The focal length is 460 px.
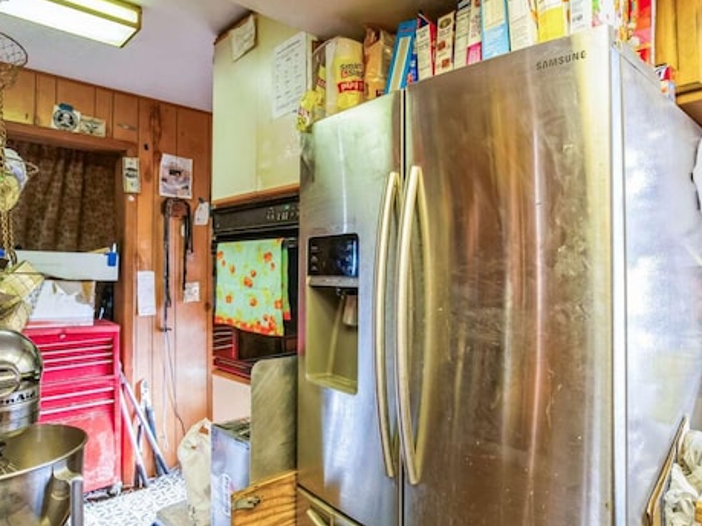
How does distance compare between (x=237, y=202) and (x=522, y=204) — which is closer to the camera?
(x=522, y=204)

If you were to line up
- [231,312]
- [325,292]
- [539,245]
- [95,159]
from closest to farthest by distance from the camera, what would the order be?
[539,245] → [325,292] → [231,312] → [95,159]

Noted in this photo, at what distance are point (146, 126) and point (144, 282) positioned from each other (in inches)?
42.3

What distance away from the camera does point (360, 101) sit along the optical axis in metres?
1.48

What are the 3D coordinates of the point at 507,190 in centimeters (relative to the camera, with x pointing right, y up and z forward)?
(32, 15, 94)

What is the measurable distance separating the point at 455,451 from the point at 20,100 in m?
3.12

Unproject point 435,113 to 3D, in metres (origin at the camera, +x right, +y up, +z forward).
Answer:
(0.19, 0.34, 1.08)

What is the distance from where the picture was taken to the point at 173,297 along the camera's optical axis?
337 centimetres

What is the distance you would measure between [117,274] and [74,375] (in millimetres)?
689

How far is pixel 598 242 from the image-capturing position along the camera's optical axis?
825 millimetres

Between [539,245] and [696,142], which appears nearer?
[539,245]

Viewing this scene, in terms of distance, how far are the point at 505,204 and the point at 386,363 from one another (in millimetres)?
462

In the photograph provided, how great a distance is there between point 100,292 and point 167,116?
52.4 inches

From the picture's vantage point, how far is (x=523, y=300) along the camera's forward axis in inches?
35.6

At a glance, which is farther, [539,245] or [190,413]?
[190,413]

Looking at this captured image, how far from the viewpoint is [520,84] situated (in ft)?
3.07

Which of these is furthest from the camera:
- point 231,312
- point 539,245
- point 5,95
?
point 5,95

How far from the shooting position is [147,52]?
2.53 meters

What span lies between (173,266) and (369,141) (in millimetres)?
2533

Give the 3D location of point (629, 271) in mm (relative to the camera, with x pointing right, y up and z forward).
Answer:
(524, -17, 861)

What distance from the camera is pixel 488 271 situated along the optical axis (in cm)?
96

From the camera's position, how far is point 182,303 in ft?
11.2

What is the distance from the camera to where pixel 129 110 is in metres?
3.20
